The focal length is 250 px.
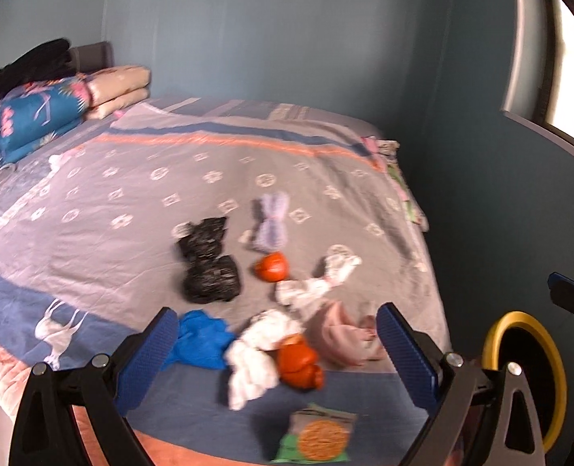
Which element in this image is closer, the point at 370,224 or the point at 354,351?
the point at 354,351

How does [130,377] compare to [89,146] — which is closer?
[130,377]

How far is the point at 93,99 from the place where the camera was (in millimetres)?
1001

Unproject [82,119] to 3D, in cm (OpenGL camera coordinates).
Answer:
(-128.5, 74.0, -105.5)

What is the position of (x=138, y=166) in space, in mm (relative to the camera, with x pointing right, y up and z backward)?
(-407, 186, -582)

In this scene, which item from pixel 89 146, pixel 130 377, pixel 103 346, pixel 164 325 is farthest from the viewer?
pixel 89 146

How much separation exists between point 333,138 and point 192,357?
776mm

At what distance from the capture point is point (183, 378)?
0.765 feet

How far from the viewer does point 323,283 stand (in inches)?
14.13

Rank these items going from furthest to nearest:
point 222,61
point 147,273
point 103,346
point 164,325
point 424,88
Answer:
1. point 222,61
2. point 424,88
3. point 147,273
4. point 103,346
5. point 164,325

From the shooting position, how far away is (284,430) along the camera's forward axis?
0.666 feet

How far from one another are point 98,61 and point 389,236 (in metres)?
2.488

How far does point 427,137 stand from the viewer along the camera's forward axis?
134.6cm

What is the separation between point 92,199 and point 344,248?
586 millimetres

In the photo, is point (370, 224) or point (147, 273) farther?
point (370, 224)

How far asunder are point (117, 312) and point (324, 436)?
0.308 m

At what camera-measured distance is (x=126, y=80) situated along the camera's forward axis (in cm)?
120.8

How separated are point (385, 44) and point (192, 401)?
5.901 ft

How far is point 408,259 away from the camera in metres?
0.434

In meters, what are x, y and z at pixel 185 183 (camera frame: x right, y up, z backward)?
(-0.239, 0.118, -0.548)

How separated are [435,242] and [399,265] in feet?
2.708

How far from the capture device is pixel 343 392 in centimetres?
24.5

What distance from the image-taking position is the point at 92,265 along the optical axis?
332mm
